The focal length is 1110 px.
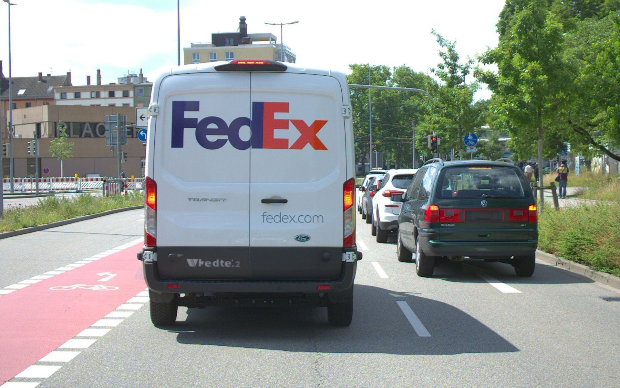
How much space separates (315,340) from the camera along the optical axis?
33.4 feet

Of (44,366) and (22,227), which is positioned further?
(22,227)

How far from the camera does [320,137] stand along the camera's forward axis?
9931 mm

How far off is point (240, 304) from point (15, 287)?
501 centimetres

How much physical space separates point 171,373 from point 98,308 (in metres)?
4.12

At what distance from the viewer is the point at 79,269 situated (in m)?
17.5

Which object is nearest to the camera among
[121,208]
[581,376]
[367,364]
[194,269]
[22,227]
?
[581,376]

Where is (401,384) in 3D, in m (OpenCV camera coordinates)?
(0.68, 1.41, 8.09)

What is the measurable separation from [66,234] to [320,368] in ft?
61.4

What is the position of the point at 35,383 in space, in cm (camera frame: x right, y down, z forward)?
(-199, 140, 807)

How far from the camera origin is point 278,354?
9444 millimetres

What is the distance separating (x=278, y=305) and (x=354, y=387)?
3.00 metres

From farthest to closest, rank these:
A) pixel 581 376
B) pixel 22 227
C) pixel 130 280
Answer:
1. pixel 22 227
2. pixel 130 280
3. pixel 581 376

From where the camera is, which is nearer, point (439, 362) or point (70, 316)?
point (439, 362)

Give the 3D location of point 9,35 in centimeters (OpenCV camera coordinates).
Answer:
(-786, -404, 2911)

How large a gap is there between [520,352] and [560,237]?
10603 mm

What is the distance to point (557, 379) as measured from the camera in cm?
841

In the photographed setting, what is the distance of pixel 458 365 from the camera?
892cm

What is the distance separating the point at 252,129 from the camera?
9.86 m

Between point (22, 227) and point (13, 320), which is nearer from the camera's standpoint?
point (13, 320)

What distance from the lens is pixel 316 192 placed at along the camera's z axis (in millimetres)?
9889

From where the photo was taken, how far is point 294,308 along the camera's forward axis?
35.8ft

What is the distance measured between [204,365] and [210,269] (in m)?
1.04
